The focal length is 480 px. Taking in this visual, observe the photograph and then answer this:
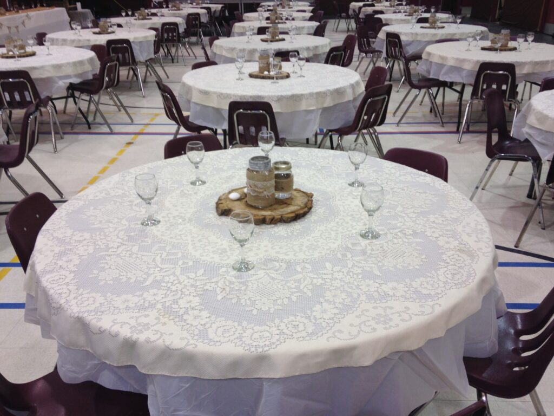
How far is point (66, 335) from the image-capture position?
55.5 inches

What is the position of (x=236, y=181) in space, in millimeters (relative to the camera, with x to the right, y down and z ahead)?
(-197, -129, 2297)

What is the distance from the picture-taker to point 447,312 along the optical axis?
1.37 m

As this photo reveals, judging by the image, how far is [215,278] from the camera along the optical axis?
151 cm

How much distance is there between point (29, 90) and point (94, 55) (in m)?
1.18

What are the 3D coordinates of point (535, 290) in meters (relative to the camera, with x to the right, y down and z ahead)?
(1.55, 0.50, 2.87)

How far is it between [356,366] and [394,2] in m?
13.4

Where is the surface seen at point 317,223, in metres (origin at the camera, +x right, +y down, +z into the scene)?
(0.16, 0.06, 1.86)

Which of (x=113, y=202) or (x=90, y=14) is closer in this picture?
(x=113, y=202)

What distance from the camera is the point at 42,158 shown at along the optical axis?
5191mm

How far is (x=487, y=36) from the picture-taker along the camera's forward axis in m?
7.47

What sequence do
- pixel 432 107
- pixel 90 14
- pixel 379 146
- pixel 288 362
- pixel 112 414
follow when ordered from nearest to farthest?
pixel 288 362 → pixel 112 414 → pixel 379 146 → pixel 432 107 → pixel 90 14

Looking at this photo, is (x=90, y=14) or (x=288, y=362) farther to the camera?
(x=90, y=14)

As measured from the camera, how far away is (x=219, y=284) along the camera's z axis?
4.87 ft

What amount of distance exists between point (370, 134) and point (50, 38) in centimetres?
562

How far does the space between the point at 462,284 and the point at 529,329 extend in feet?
1.88

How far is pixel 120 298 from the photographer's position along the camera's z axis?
1439 millimetres

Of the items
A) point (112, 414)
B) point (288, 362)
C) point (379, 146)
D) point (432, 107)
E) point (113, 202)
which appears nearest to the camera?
point (288, 362)

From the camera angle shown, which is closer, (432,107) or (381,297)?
(381,297)

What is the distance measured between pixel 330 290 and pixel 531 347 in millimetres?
812

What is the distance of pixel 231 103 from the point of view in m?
3.64

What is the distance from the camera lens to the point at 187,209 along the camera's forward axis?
2004 mm

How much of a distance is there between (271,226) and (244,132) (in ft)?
7.08
